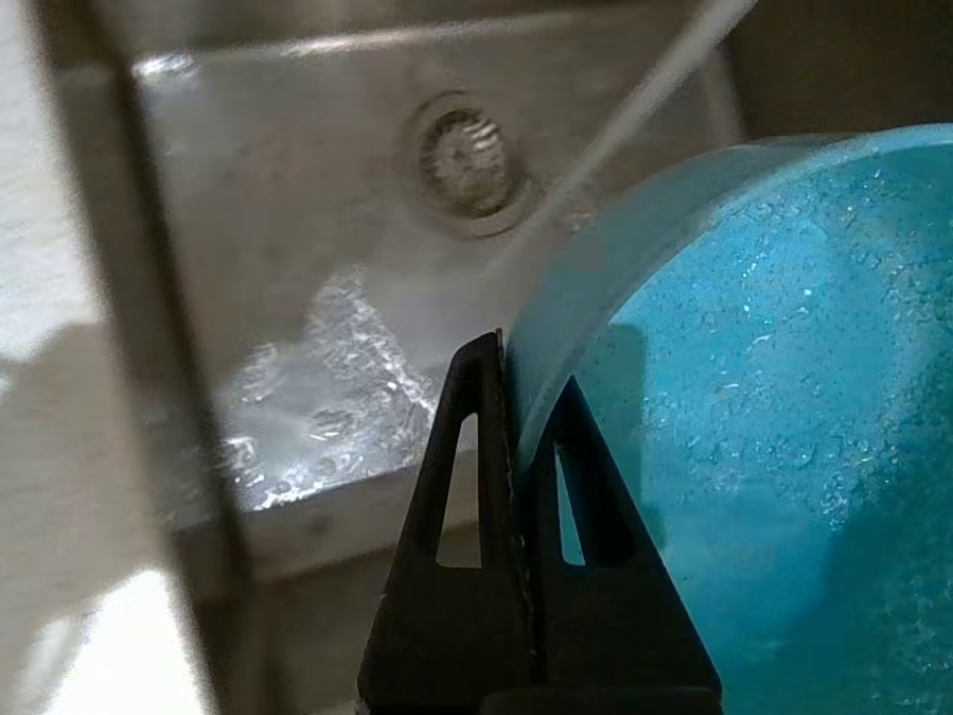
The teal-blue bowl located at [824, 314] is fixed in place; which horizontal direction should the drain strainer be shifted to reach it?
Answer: right
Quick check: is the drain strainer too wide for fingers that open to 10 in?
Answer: No.
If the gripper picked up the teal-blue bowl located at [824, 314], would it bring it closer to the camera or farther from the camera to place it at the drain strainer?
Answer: farther
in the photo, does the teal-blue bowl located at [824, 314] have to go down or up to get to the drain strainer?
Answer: up
